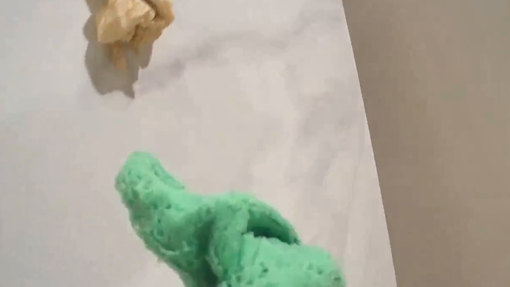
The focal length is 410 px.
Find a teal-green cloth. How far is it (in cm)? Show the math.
Position in the image: (232, 248)
Edges: (180, 277), (267, 204)
Size in pixels = sqrt((267 - 180)^2 + (277 - 204)^2) = 114 px
Real size: about 3.2 cm
Depth = focal length * real size / size in pixels = 410 * 3.2 / 114 = 11.5 cm
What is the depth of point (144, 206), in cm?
11.8
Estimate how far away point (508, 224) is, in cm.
81.2
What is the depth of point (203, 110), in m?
0.34
